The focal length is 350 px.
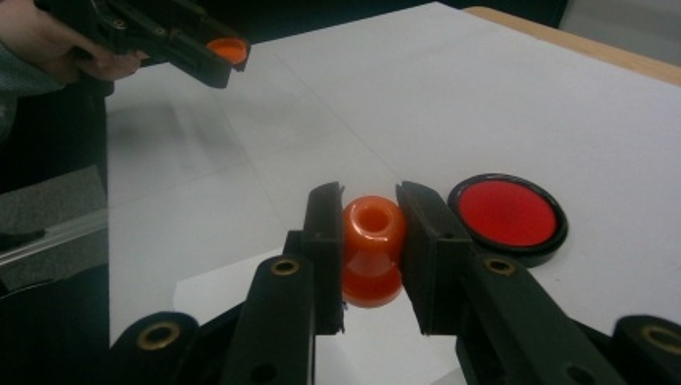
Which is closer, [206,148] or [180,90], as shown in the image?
[206,148]

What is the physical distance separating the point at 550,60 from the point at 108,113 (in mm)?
477

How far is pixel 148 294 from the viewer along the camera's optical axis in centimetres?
19.9

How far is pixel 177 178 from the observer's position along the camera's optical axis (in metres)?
0.273

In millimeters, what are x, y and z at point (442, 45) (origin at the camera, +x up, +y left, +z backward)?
(182, -127, -431)

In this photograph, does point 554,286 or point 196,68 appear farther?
point 196,68

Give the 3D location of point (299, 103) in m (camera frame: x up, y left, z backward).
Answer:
(0.088, 0.040, -0.348)

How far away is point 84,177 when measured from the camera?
1.374 meters

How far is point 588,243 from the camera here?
20.7 centimetres

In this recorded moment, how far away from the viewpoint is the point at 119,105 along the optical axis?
36.5 cm

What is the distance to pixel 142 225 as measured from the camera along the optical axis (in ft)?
0.785

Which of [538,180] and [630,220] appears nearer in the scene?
[630,220]

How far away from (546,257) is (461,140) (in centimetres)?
12.5

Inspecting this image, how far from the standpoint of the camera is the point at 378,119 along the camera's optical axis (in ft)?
1.049

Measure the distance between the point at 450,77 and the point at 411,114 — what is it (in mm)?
85

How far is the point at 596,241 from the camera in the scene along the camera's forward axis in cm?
20.8

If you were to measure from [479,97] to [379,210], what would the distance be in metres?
0.300

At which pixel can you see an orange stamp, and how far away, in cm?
[373,247], 8.1 cm
